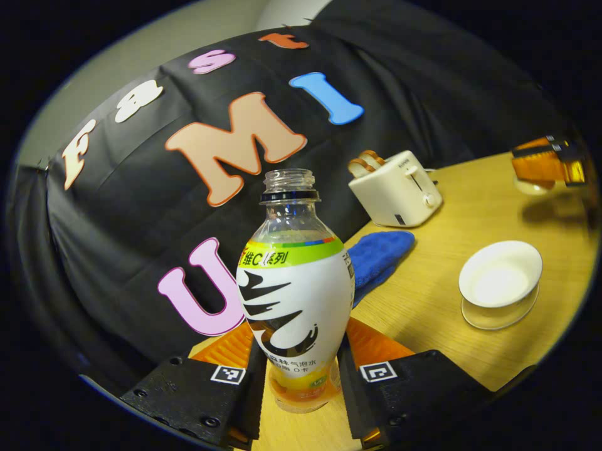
**Range to the spot at 409,250?**
Somewhere near 0.361 meters.

**What's the z-distance of the spot at 150,314 from the camera?**
0.513 meters.

**Of the spot at 423,179 and the spot at 345,163, which lies nearer to the camera?**
I'd say the spot at 423,179.

**Please report how much more distance separates the camera from the spot at 157,117 than from the spot at 214,357.**
That's about 0.419 meters.

**Say how far the spot at 423,179 is from the spot at 214,357.**
Roughly 0.519 meters in a straight line.

**What depth would a depth sensor at the camera report for the spot at 355,133?**
I'd say 0.637 meters.

